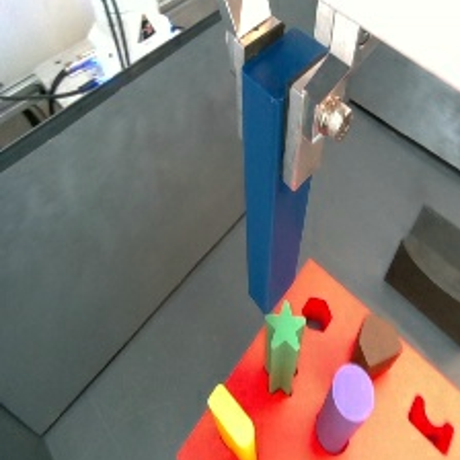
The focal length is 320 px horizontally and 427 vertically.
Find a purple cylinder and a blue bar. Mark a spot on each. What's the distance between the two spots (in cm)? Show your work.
Purple cylinder: at (350, 401), depth ≈ 24.6 cm
Blue bar: at (274, 212), depth ≈ 16.5 cm
Gap in the image plane ≈ 12.6 cm
Depth gap = 24.6 - 16.5 = 8.1 cm
Straight-line distance = sqrt(gap in the image plane^2 + depth gap^2) = sqrt(12.6^2 + 8.1^2) = 15.0 cm
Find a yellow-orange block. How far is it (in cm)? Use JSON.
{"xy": [237, 430], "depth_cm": 23.6}
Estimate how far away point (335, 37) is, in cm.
10.7
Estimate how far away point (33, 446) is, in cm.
35.0
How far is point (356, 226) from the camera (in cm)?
50.7
